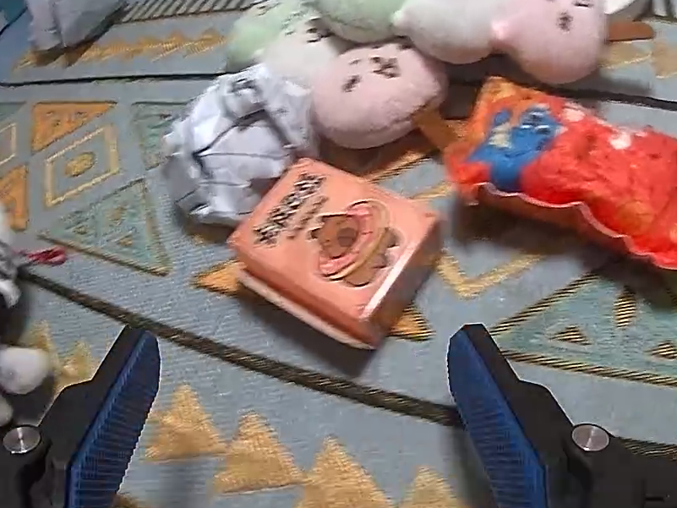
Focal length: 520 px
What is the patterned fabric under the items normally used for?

It is normally used to cover a surface, such as a floor or a bed.

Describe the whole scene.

A small orange box with a cartoon animal on it sits on a patterned fabric between two gripper fingers. Behind it are a crumpled white item with dark markings and several pastel plush toys with little faces. A shiny red and blue package lies to the right.

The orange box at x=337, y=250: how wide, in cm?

The width across the orange box at x=337, y=250 works out to 5.9 cm.

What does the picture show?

It shows a gripper facing a small orange box on a patterned fabric, with plush toys, a crumpled white item and a red package around it.

